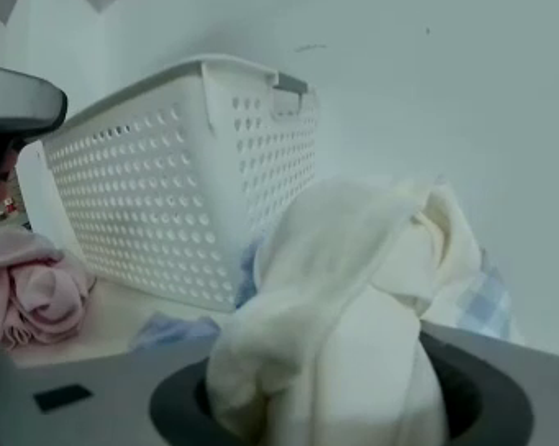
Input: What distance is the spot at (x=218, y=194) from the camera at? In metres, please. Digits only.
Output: 0.182
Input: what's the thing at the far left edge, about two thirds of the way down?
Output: It's a crumpled pink piece of cloth.
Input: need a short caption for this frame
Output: Bunched cream fabric in front of a white perforated laundry basket.
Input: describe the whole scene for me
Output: A white plastic basket with rows of round holes sits on a pale surface against a light wall. Cream fabric is bunched up close to the camera, with some light blue cloth around it and a pink bundle of cloth at the left. Dark grey parts, likely the gripper's, show along the bottom and at the upper left.
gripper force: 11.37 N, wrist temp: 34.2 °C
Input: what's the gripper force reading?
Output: The gripper force reads 11.37 N.
